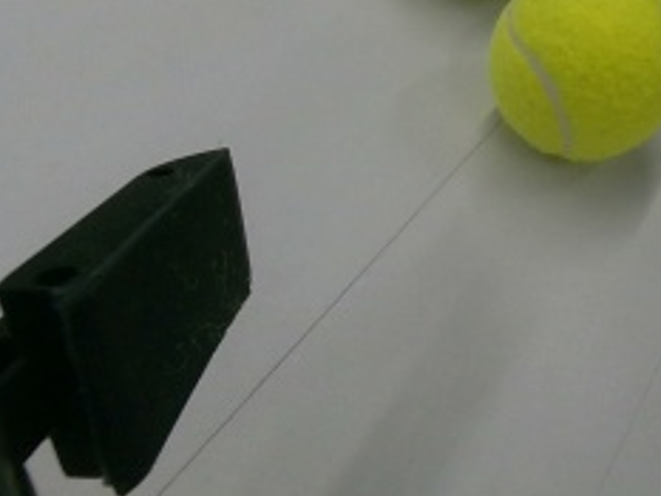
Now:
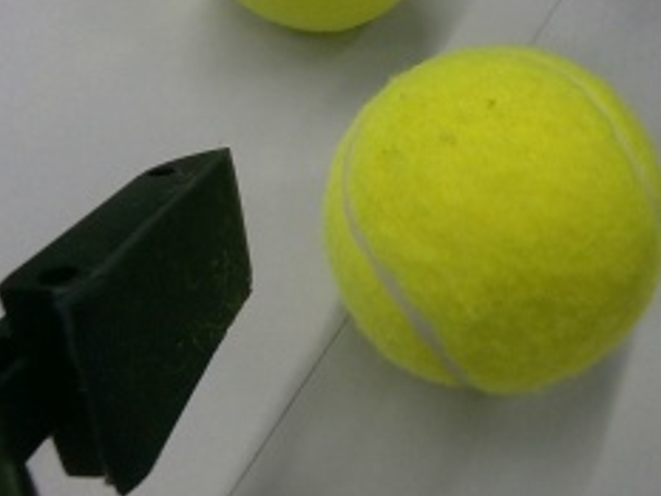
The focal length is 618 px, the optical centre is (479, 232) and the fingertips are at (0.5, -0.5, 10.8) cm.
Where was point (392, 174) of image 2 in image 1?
[541, 4]
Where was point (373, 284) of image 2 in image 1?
[524, 66]
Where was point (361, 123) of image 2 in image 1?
out of view
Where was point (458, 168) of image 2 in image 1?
out of view
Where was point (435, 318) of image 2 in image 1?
[556, 77]
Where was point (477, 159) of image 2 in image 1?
out of view
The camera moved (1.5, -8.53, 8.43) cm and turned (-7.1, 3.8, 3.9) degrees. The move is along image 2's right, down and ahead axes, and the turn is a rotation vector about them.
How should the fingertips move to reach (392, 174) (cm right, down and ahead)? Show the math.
Match in image 1: (541, 4)
Lens distortion: small
With the camera's turn undone = (541, 4) rotated by (7.1, -3.8, -3.9) degrees = (483, -89)
Disparity in y = -89 - 174 = -263 px
Pixels from centre = -89 - 232 = -321 px
Depth = (focal length · move down - pixels from centre · move ahead) / disparity = (618 · (-8.53) - (-321) · 8.43) / (-263) = (-5271.54 - (-2706.03)) / (-263) = -2565.51 / (-263) = 9.8 cm
Right of the camera = (x - centre x) · depth / focal length = (392 - 479) · 9.8 / 618 = -1.4 cm
Down from the camera = (y - centre y) · depth / focal length = (174 - 232) · 9.8 / 618 = -0.9 cm
Offset = (right, down, depth) - fingertips = (-1.4, -0.9, 9.8) - (0.5, -0.5, 10.8) = (-1.9, -0.4, -1.0) cm
Between the fingers? yes
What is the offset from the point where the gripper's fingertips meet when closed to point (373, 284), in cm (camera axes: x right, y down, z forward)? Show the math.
Match in image 1: (524, 66)
Lens distortion: small
With the camera's turn undone = (524, 66) rotated by (7.1, -3.8, -3.9) degrees = (469, -20)
Disparity in y = -20 - 284 = -304 px
Pixels from centre = -20 - 232 = -252 px
Depth = (focal length · move down - pixels from centre · move ahead) / disparity = (618 · (-8.53) - (-252) · 8.43) / (-304) = (-5271.54 - (-2124.36)) / (-304) = -3147.18 / (-304) = 10.4 cm
Right of the camera = (x - centre x) · depth / focal length = (373 - 479) · 10.4 / 618 = -1.8 cm
Down from the camera = (y - centre y) · depth / focal length = (284 - 232) · 10.4 / 618 = 0.9 cm
Offset = (right, down, depth) - fingertips = (-1.8, 0.9, 10.4) - (0.5, -0.5, 10.8) = (-2.3, 1.4, -0.4) cm
Between the fingers? maybe
